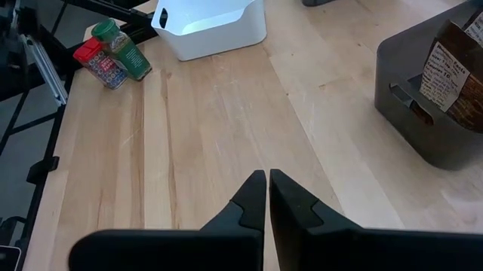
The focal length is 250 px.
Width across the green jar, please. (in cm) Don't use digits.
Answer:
five centimetres
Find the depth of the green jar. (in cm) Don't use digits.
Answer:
forty-five centimetres
